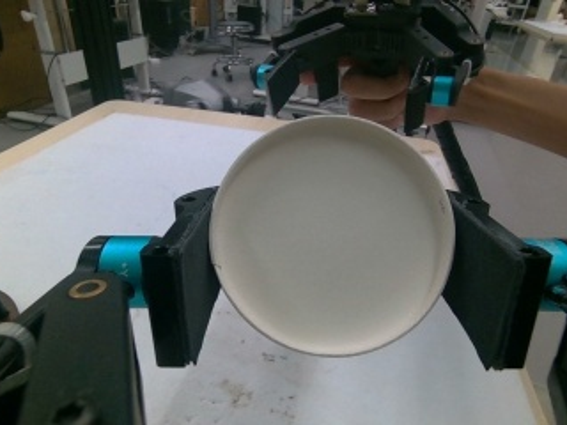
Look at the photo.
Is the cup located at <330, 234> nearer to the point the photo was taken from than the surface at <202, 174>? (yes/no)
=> Yes.
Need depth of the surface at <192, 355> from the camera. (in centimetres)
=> Somewhere near 8.0 cm.
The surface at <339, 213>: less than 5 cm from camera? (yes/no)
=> No.
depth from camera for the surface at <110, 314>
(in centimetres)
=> The surface at <110, 314> sits about 6.2 cm away.
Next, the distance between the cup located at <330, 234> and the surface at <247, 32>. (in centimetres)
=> Approximately 445.0 cm.
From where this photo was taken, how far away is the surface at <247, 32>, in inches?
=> Close to 160.9 in.
